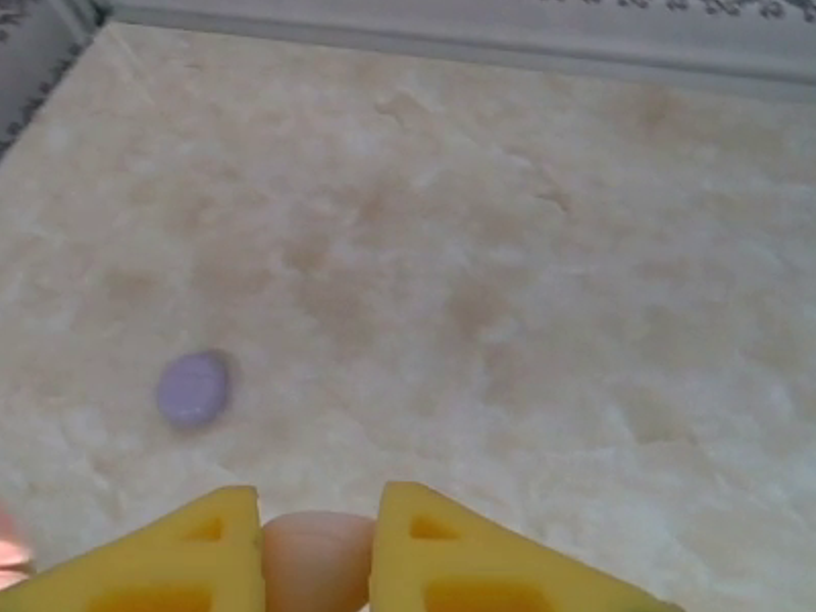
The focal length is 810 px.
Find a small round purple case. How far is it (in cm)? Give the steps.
Location: (194, 386)
Opposite edges: (194, 351), (194, 431)
Apparent size = 431 - 351 = 80 px
Real size ≈ 5.3 cm
Depth = focal length * real size / apparent size = 810 * 5.3 / 80 = 53.7 cm
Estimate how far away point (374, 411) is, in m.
0.50
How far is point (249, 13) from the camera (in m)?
0.79
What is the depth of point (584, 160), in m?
0.56
